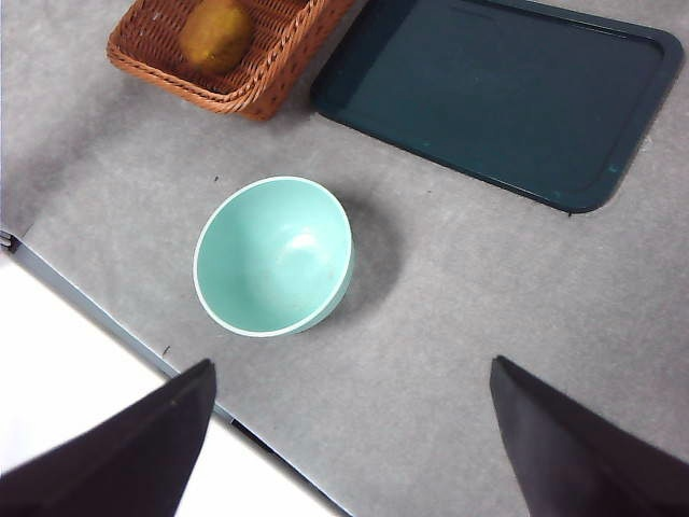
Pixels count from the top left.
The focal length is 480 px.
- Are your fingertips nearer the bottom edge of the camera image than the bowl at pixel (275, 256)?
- Yes.
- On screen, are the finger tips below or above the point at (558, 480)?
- In the picture, the finger tips are above the point at (558, 480).
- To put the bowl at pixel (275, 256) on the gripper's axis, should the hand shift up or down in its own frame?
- In the end effector's frame, the vertical direction toward the bowl at pixel (275, 256) is down.
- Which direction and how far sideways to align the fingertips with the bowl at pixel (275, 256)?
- Estimate: 0.063 m left.
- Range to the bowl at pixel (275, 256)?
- The bowl at pixel (275, 256) sits about 0.392 m away.
